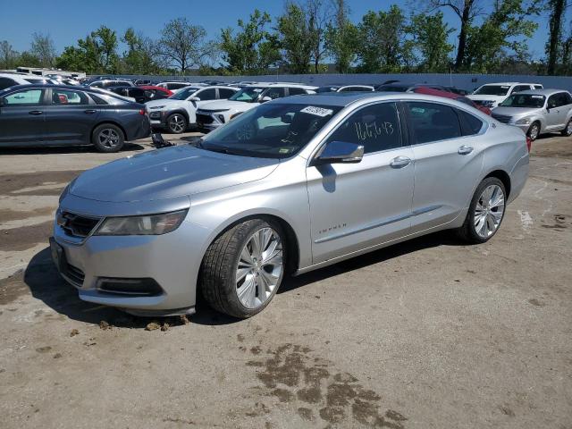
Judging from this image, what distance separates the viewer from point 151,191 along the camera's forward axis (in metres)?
3.51

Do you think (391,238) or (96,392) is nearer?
(96,392)

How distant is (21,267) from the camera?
4.75 m

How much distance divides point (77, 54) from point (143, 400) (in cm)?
8163

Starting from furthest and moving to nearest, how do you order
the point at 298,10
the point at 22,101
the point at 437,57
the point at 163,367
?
the point at 298,10 → the point at 437,57 → the point at 22,101 → the point at 163,367

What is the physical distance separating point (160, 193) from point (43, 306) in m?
1.41

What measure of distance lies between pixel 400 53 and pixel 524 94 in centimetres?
3713

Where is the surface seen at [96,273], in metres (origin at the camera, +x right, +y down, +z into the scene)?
(-1.26, 0.39, 3.44)

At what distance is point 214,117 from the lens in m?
14.7

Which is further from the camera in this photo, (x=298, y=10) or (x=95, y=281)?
(x=298, y=10)

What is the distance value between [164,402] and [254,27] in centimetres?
6450

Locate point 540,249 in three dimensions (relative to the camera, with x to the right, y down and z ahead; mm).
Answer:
(2719, 377, 5539)

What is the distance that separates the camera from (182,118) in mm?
16188

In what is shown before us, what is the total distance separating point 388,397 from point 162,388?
51.0 inches

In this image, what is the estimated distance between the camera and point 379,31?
51.2m

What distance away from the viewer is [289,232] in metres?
3.92

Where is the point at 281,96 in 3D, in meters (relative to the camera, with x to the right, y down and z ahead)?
(-0.15, -3.66, 16.02)

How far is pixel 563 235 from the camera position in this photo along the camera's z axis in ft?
19.9

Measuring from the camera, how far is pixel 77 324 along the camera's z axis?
3688mm

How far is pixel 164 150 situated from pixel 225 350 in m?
2.09

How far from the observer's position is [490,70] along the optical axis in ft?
150

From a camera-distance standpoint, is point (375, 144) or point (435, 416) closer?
point (435, 416)

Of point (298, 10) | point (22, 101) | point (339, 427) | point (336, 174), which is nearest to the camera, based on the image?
point (339, 427)
